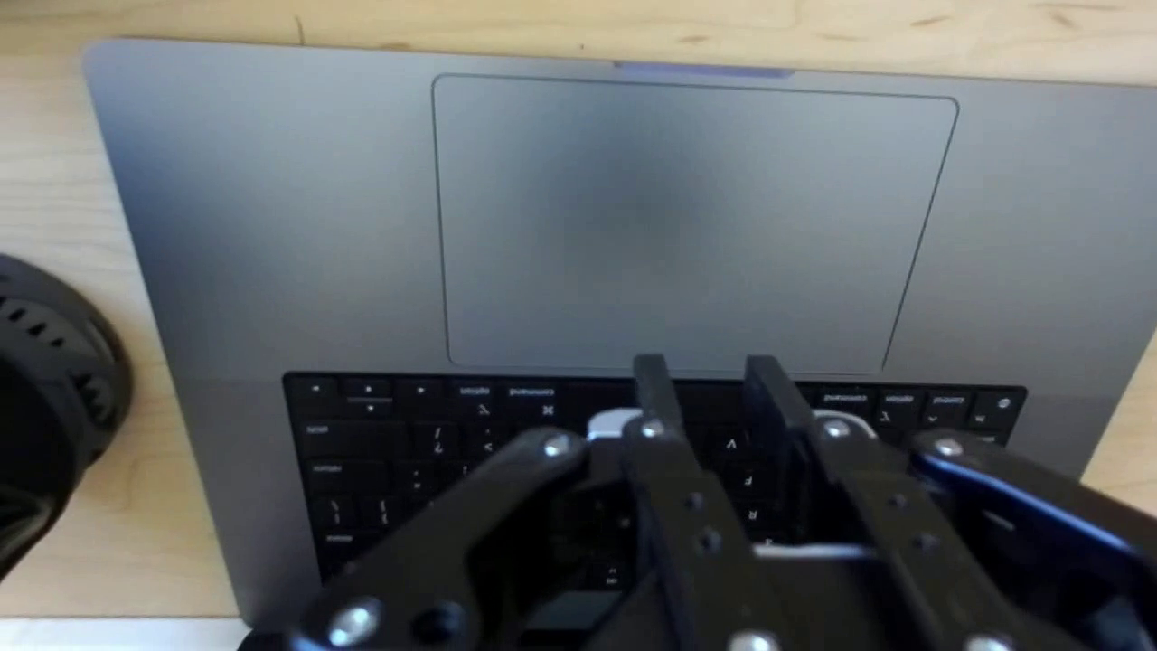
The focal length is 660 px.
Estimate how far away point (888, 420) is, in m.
0.26
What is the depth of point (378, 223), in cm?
21.4
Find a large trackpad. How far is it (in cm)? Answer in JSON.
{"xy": [684, 220], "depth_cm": 21.8}
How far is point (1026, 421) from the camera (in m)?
0.26
